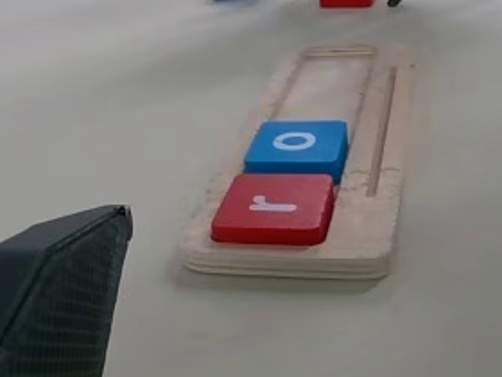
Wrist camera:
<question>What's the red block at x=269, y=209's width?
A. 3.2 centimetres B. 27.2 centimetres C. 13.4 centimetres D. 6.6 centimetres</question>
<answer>A.</answer>
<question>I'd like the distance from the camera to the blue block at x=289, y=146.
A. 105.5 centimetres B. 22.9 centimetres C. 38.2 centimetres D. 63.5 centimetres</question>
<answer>B.</answer>
